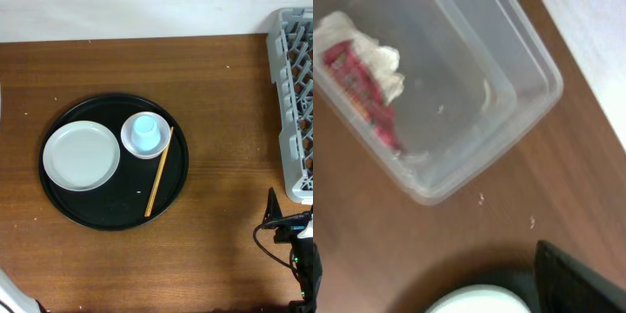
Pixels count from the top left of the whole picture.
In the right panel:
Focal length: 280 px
> how much behind the red wrapper at pixel 360,87 is point 610,59
A) 1.9 centimetres B) 1.0 centimetres C) 7.2 centimetres D) 3.7 centimetres
C
> Quick one: depth of the crumpled white tissue at pixel 363,52?
A) 20.2 centimetres B) 31.1 centimetres
B
> Range to point 458,129?
A) 69.4 centimetres B) 36.4 centimetres
B
> Is point 530,240 further away from the camera than point 403,18?
A) Yes B) No
A
> Give me the direct distance from the crumpled white tissue at pixel 363,52 to point 530,240.
A) 33.5 centimetres B) 48.2 centimetres C) 69.2 centimetres D) 23.3 centimetres
A
> What distance is point 499,272 from the camera at?
A) 39.8 centimetres B) 78.9 centimetres
A
